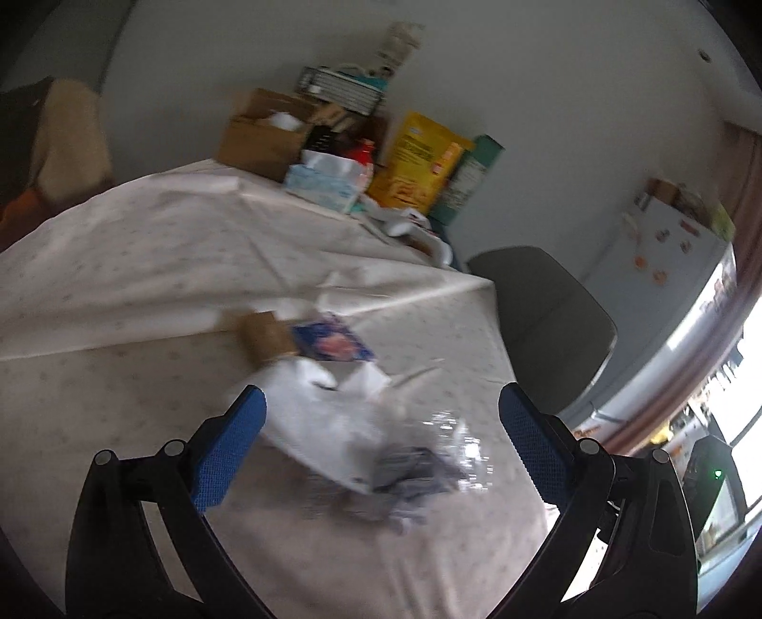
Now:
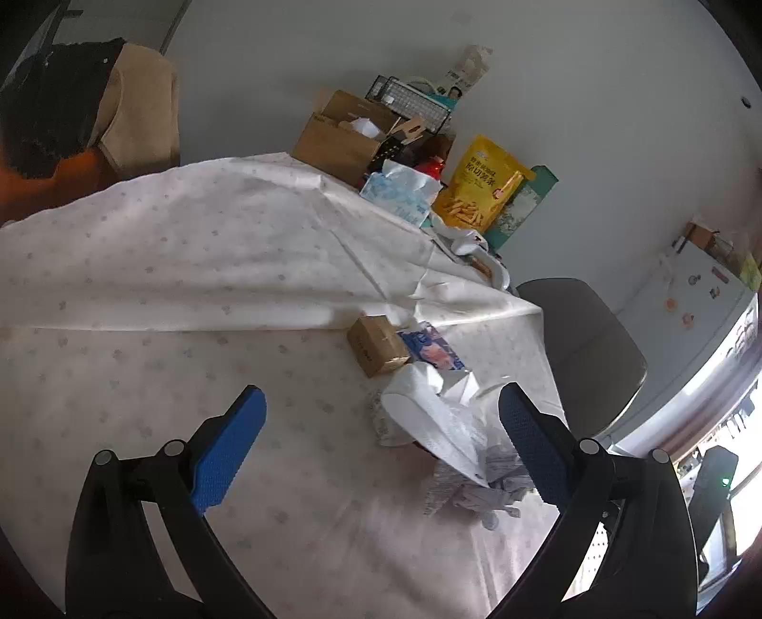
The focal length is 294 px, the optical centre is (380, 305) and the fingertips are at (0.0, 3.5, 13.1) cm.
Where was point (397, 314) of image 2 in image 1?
[295, 308]
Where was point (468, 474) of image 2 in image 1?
[339, 478]
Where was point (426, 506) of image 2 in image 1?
[307, 510]
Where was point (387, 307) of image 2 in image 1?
[284, 302]
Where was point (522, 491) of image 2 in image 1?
[423, 496]
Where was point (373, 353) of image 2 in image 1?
[256, 351]
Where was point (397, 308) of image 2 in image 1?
[297, 301]
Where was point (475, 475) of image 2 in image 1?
[353, 480]
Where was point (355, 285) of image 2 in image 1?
[256, 283]
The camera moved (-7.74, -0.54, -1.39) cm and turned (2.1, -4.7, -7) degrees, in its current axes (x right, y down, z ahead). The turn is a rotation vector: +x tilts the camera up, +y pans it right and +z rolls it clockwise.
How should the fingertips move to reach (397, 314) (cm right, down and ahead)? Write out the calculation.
Match in image 1: (295, 308)
Lens distortion: small
Without the rotation = (295, 308) rotated by (-2.1, 4.7, 7) degrees = (320, 310)
Shift in x = 320 - 397 = -77 px
Pixels from centre = 320 - 380 = -60 px
Depth = (focal length * move right - pixels from centre * move ahead) / shift = (294 * (-7.74) - (-60) * (-1.39)) / (-77) = (-2275.56 - 83.4) / (-77) = -2358.96 / (-77) = 30.6 cm
Right of the camera = (x - centre x) * depth / focal length = (397 - 380) * 30.6 / 294 = 1.8 cm
Down from the camera = (y - centre y) * depth / focal length = (314 - 305) * 30.6 / 294 = 0.9 cm
From the fingertips = (right, down, depth) - fingertips = (1.8, 0.9, 30.6) - (0.0, 3.5, 13.1) = (1.8, -2.6, 17.5) cm
Between the fingers? no
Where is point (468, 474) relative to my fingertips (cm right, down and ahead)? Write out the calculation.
Match in image 1: (339, 478)
Lens distortion: too large to triangulate
Depth ~ 15.7 cm
Right of the camera ~ 5.5 cm
Down from the camera ~ 10.7 cm
From the fingertips = (right, down, depth) - fingertips = (5.5, 10.7, 15.7) - (0.0, 3.5, 13.1) = (5.5, 7.2, 2.6) cm
Between the fingers? no
